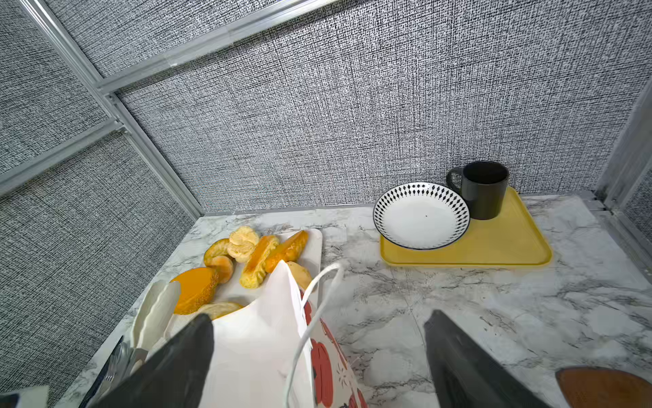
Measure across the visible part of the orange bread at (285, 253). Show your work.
Actual span ≈ 13.0 cm
Edge pixels: (264, 269), (307, 238)
Apparent span = sqrt((307 - 264)^2 + (269 - 238)^2) = 53 px
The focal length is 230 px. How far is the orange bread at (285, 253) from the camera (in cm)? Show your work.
Distance = focal length * actual span / apparent span = 230 * 13.0 / 53 = 56.4 cm
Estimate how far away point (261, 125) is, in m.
0.619
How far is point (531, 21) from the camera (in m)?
0.379
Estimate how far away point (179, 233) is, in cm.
84.1
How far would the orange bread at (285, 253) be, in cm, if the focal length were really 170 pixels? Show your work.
Distance = focal length * actual span / apparent span = 170 * 13.0 / 53 = 41.7 cm
